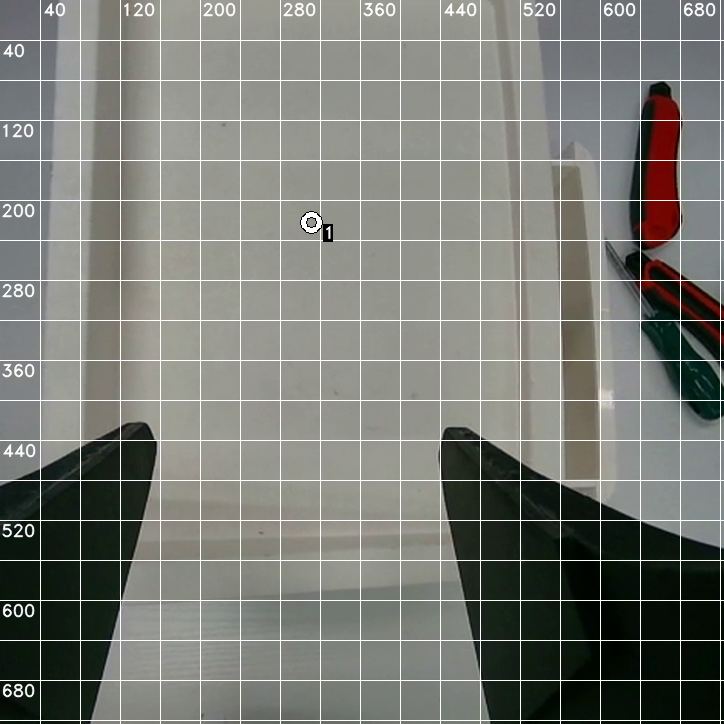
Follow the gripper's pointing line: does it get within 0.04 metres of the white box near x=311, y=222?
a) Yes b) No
a
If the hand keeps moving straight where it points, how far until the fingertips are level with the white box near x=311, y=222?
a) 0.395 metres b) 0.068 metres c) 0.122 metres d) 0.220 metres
c
